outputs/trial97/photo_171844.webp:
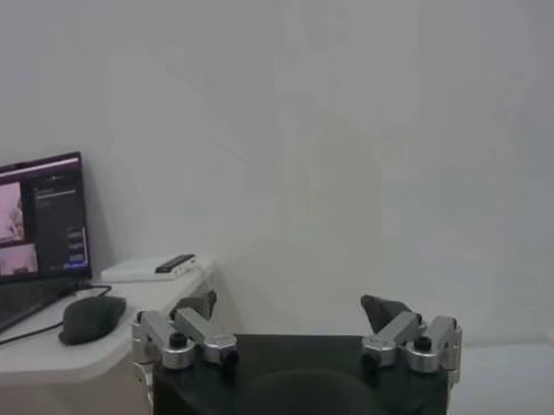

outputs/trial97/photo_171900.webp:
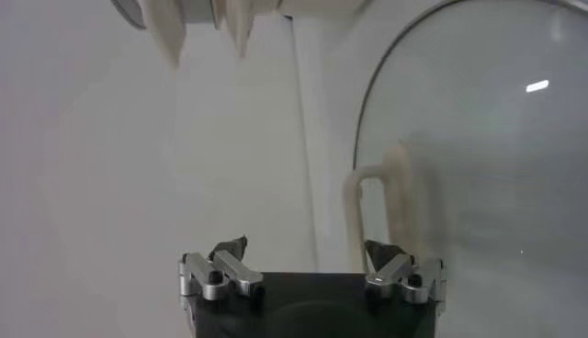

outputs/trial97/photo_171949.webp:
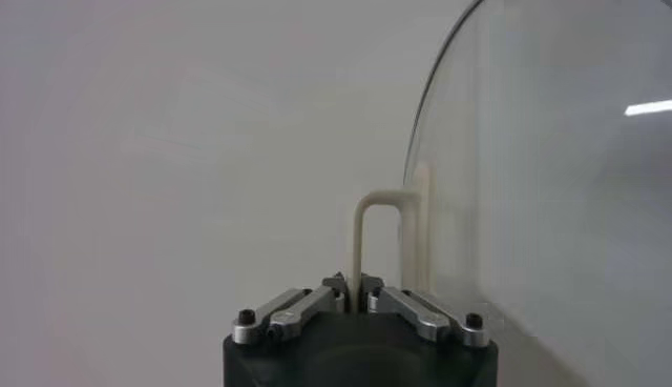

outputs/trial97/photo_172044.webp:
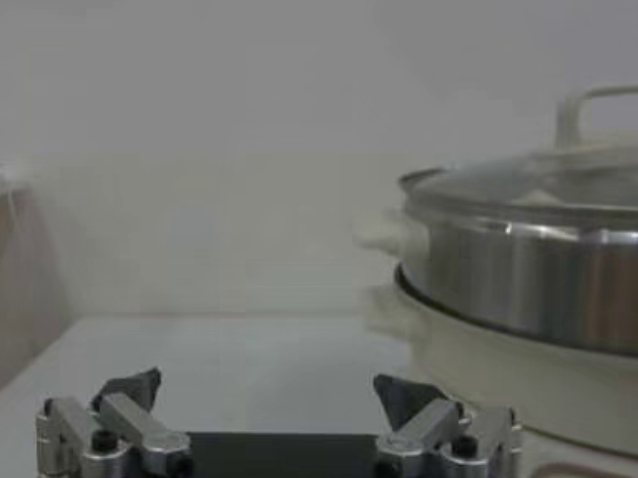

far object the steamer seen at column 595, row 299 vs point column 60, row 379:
point column 60, row 379
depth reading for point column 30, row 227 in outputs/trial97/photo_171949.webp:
56 cm
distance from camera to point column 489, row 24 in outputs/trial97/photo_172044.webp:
71 cm
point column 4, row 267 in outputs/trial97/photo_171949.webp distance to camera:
56 cm
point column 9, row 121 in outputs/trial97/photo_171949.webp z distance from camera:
56 cm
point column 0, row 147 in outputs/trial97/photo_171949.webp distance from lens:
56 cm
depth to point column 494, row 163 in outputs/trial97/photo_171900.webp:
18 cm
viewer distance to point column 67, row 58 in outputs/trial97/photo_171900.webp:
54 cm
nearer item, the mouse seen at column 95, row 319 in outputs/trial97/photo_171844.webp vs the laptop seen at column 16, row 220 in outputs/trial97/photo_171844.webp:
the mouse
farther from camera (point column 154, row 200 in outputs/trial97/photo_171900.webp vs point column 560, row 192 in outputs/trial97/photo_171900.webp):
point column 154, row 200 in outputs/trial97/photo_171900.webp
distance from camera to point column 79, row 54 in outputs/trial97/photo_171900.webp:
54 cm
